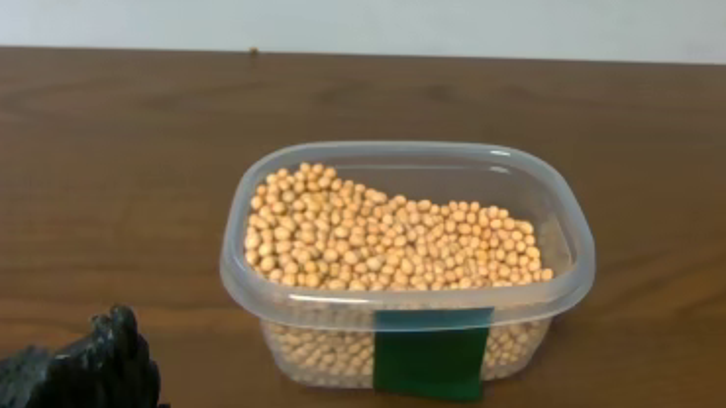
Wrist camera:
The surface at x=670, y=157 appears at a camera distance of 467 mm.
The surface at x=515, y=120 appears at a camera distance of 509 mm.
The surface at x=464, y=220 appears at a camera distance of 324 mm.
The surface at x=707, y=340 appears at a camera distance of 318 mm.
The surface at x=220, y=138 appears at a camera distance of 479 mm.
